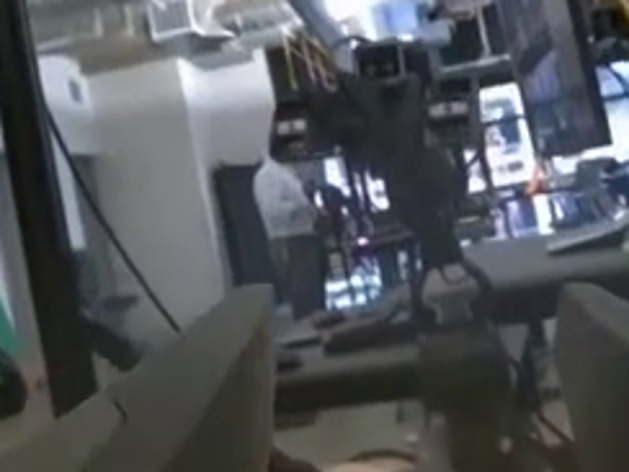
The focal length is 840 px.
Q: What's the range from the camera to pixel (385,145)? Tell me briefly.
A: That's 679 millimeters.
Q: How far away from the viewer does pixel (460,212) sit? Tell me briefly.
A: Approximately 765 millimeters.
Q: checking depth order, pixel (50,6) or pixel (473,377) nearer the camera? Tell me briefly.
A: Closer: pixel (473,377)
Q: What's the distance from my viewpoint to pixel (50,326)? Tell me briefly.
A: The depth is 796 millimeters.
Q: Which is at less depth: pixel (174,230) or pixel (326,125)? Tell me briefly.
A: Pixel (326,125), it seems.
